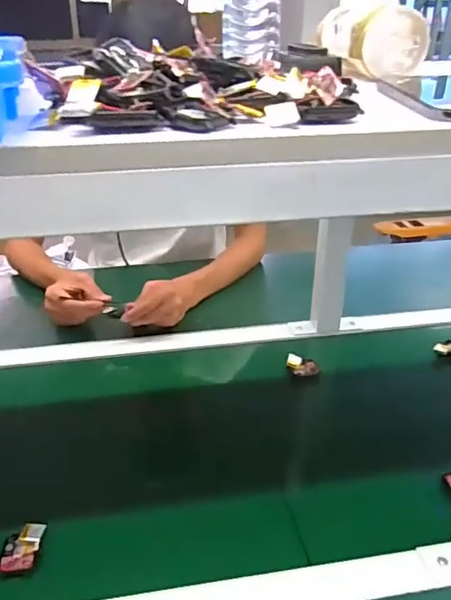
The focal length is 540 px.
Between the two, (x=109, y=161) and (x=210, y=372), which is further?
(x=210, y=372)

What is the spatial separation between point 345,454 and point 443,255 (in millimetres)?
1571

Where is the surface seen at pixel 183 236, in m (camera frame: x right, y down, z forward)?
(-0.084, -0.128, 1.082)

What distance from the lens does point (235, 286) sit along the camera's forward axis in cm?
104.5

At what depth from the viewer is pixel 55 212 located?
1.014 feet

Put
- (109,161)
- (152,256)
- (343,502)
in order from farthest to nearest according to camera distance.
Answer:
1. (152,256)
2. (343,502)
3. (109,161)

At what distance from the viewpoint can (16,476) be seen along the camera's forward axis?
29.40 inches

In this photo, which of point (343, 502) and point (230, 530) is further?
point (343, 502)

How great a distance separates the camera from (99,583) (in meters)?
0.544

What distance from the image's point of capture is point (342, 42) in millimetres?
556

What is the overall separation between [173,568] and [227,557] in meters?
0.059

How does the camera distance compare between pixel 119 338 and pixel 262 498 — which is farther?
pixel 119 338

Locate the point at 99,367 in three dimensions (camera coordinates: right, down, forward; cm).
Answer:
(-21.6, 11.5, 91.6)

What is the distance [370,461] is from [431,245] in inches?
62.45

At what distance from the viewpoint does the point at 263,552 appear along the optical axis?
576mm

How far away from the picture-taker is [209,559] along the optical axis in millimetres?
576

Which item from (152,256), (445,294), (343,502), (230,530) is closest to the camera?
(230,530)

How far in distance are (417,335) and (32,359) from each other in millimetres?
613

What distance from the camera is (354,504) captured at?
2.473ft

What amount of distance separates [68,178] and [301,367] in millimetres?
553

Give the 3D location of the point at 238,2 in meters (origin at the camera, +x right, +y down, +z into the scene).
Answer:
(0.013, -0.294, 0.530)

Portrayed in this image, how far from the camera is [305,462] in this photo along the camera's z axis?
38.58 inches

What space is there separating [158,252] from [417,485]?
0.637m
